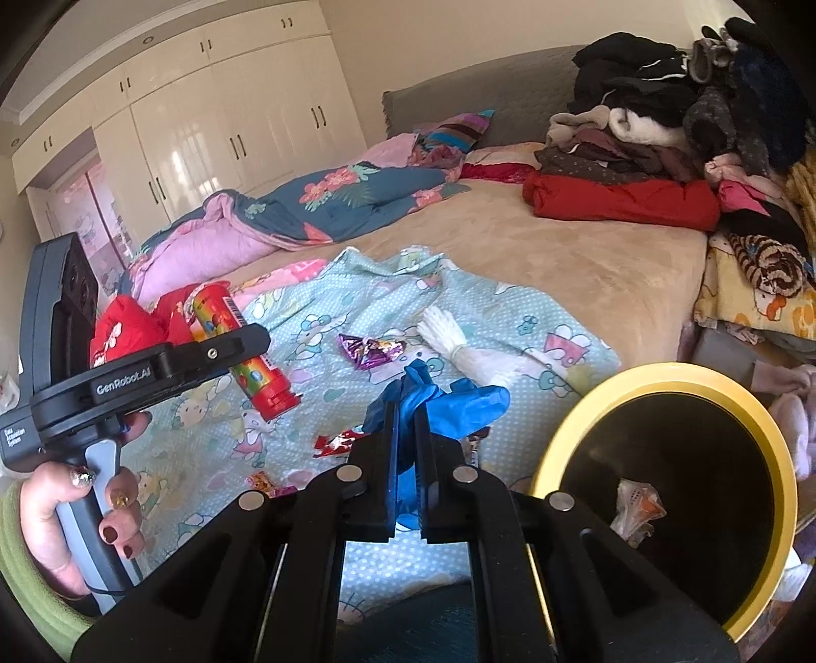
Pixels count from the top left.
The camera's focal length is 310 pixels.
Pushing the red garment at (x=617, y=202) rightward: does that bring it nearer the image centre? No.
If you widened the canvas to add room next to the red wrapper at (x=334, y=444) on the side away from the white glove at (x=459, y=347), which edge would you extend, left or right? Left.
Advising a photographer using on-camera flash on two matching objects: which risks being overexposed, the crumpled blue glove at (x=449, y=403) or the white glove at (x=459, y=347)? The crumpled blue glove.
